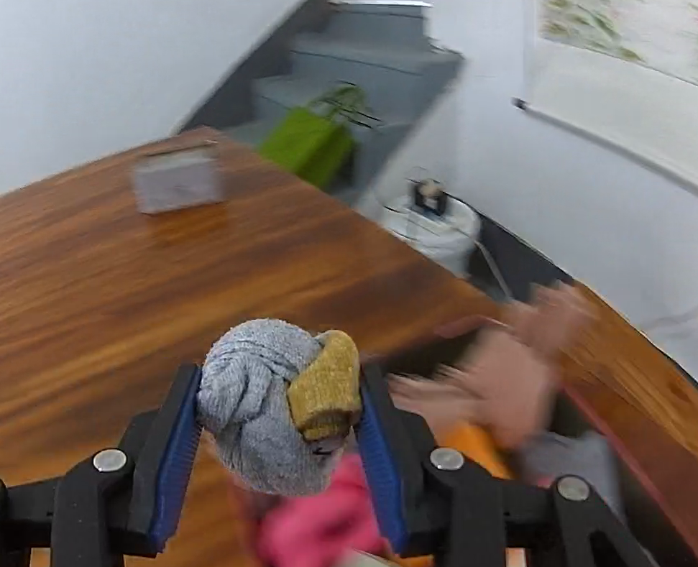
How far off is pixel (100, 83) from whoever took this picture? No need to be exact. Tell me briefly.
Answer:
Pixel (100, 83) has a depth from the camera of 151 centimetres.
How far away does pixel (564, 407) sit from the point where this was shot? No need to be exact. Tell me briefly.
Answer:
Pixel (564, 407) is at a depth of 22 centimetres.
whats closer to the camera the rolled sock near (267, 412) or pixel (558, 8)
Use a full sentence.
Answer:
In the comparison between the rolled sock near (267, 412) and pixel (558, 8), the closer to the camera is the rolled sock near (267, 412).
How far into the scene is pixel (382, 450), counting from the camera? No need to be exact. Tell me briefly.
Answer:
From the lens, pixel (382, 450) is about 8 centimetres away.
